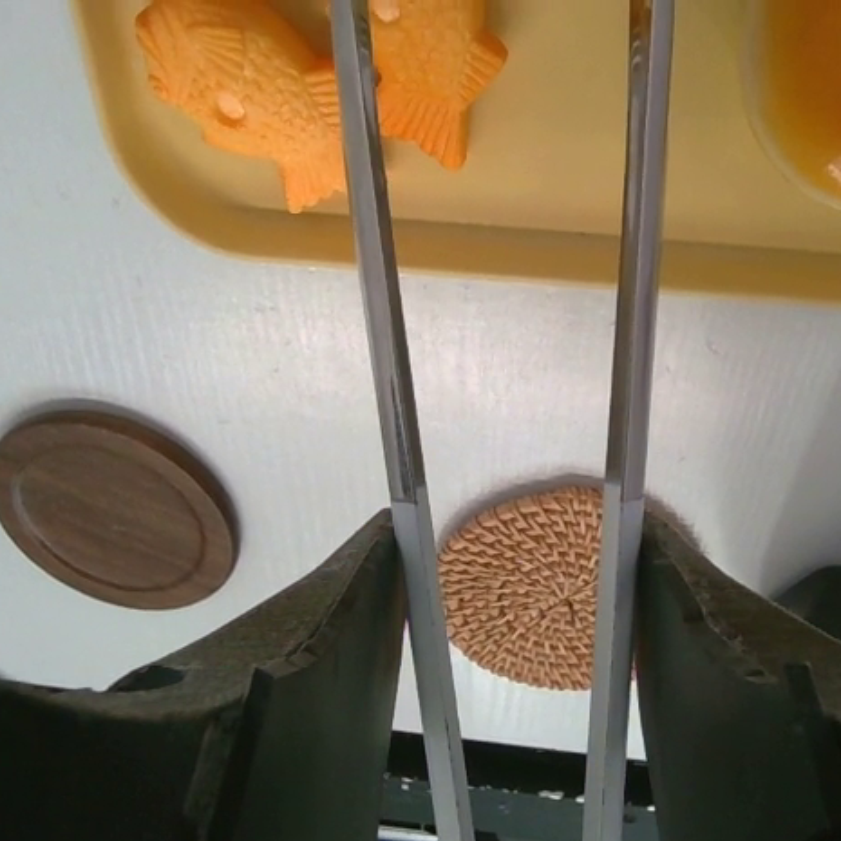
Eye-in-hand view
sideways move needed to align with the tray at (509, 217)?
Left: 0.3 cm.

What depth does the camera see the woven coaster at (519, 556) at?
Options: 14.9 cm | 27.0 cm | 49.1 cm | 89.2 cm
27.0 cm

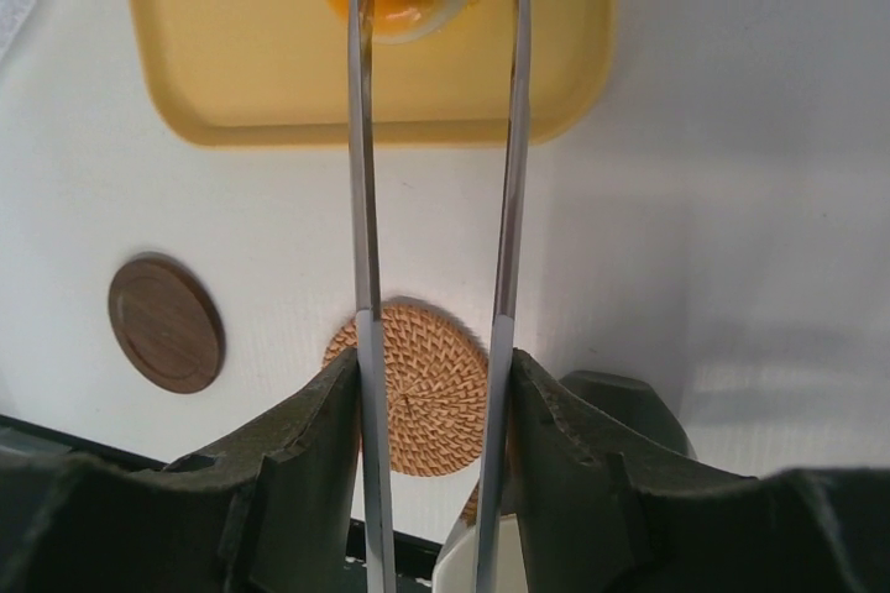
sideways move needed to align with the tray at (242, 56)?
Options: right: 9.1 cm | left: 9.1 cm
left: 9.1 cm

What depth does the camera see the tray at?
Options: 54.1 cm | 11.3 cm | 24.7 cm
24.7 cm

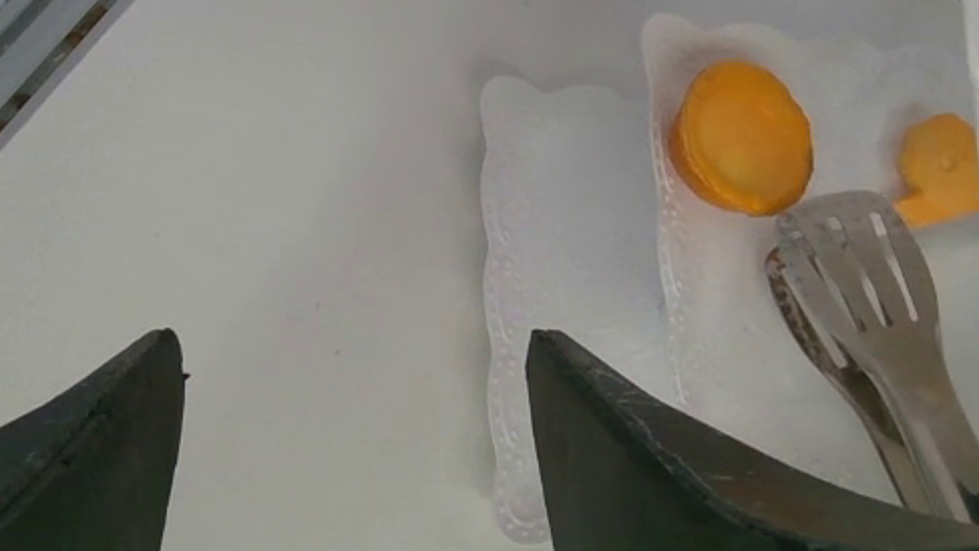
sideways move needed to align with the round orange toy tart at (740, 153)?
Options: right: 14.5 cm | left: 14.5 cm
right: 14.5 cm

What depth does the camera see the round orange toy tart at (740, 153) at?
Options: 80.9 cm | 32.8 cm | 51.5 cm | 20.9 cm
32.8 cm

